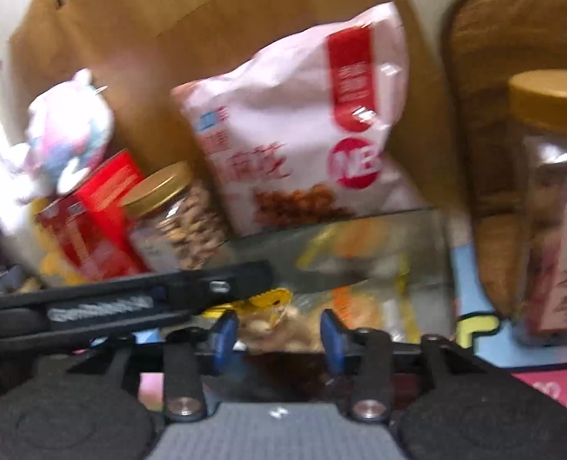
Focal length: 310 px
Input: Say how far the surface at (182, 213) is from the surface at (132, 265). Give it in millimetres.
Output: 120 mm
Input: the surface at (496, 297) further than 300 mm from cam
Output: no
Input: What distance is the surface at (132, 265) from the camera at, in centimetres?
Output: 36.7 cm
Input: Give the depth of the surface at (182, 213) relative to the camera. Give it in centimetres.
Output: 31.6 cm
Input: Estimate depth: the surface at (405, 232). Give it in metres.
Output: 0.219 m
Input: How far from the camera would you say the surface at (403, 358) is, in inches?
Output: 3.3 in
